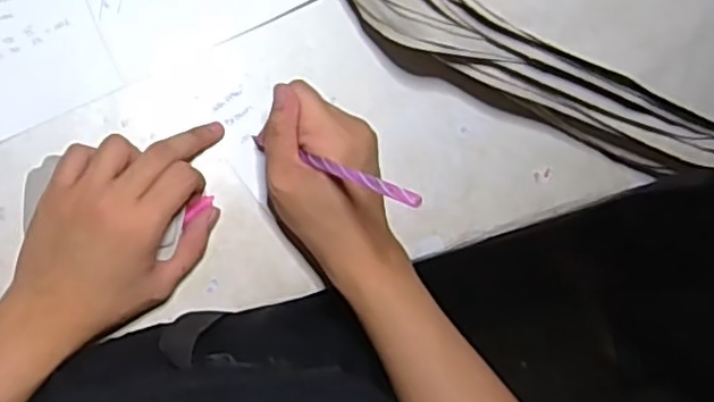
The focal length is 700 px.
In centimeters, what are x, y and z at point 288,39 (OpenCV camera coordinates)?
(-5.1, -12.0, 50.6)

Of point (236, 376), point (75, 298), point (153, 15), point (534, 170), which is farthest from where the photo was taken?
point (534, 170)

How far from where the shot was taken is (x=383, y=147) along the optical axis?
530mm

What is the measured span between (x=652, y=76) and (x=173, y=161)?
307 mm

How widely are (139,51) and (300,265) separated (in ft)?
0.627

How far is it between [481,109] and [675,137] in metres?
0.129

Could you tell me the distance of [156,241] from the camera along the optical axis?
43.6 centimetres

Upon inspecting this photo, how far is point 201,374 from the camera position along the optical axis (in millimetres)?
371

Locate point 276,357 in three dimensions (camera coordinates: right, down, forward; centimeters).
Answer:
(-4.9, 9.1, 42.5)

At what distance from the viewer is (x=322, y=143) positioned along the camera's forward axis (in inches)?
17.06

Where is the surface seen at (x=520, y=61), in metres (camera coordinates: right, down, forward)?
(0.105, -0.092, 0.466)

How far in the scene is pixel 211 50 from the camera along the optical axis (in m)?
0.494

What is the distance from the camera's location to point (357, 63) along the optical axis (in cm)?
52.2

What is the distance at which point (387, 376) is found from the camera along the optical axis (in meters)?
0.451

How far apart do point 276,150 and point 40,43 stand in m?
0.185

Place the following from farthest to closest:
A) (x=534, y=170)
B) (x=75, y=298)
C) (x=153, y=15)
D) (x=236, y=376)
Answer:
(x=534, y=170) > (x=153, y=15) > (x=75, y=298) > (x=236, y=376)

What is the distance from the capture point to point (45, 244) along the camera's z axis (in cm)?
42.7

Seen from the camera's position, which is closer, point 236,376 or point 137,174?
point 236,376

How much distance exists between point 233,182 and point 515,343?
1.181 meters

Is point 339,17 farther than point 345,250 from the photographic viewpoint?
Yes

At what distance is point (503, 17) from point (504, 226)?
7.11 inches

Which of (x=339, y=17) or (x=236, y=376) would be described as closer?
(x=236, y=376)

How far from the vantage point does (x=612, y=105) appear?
1.619 ft
